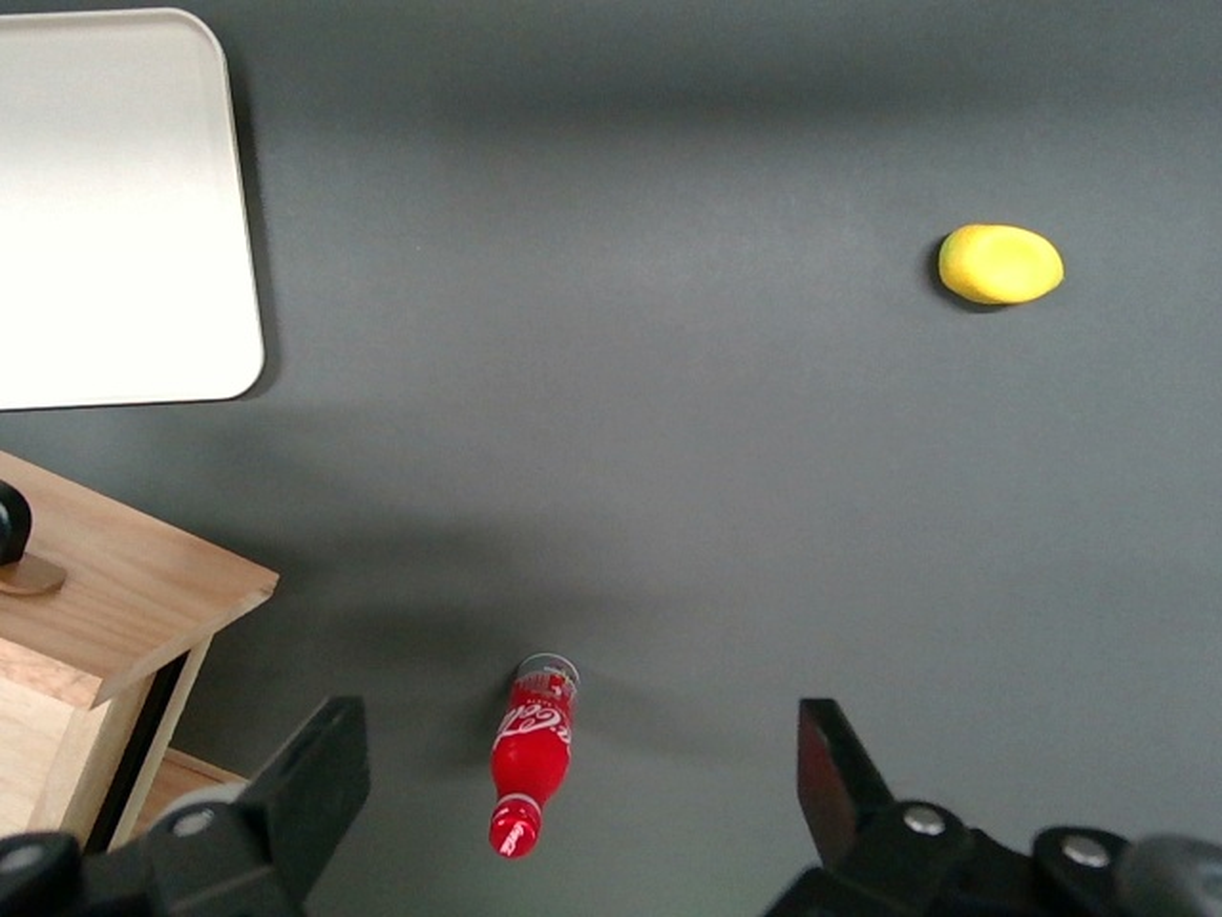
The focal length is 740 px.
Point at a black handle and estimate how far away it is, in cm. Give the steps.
Pixel: (14, 511)
Edge pixels: (16, 490), (16, 560)
Apparent span = 560 - 490 = 70 px
Actual span ≈ 3.0 cm
Distance = focal length × actual span / apparent span = 740 × 3.0 / 70 = 31.7 cm
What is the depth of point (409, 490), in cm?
57.3
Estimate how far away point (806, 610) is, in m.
0.591
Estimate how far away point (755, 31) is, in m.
0.519
